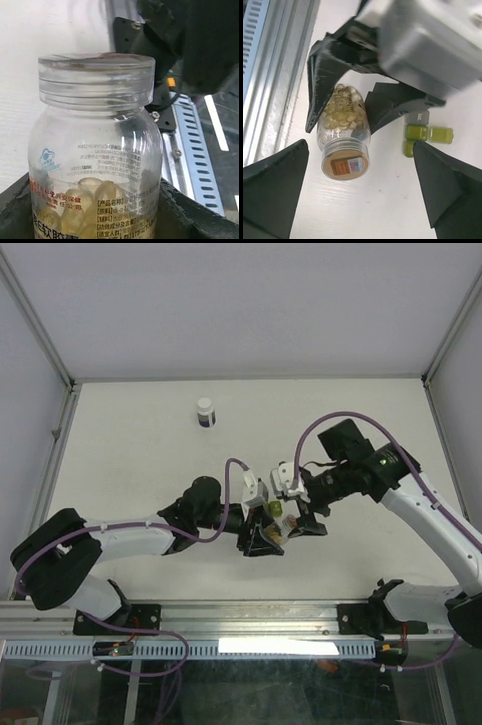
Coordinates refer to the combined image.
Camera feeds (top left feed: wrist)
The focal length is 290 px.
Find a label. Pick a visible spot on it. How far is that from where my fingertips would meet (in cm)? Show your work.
Where the fingertips would meet: pixel (95, 178), depth ≈ 14.9 cm
Label: pixel (80, 217), depth ≈ 9.3 cm
Forward = object depth - fingertip depth = 9.3 - 14.9 = -5.6 cm
Right of the fingertips ≈ -0.5 cm
Down from the fingertips ≈ 0.6 cm
Distance = √(forward² + right² + down²) = √((-5.6)² + (-0.5)² + 0.6²) = 5.7 cm
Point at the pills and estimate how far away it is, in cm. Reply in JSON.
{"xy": [88, 206], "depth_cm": 9.2}
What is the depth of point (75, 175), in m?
0.091
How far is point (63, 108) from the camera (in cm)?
9.0
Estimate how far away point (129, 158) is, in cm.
9.3
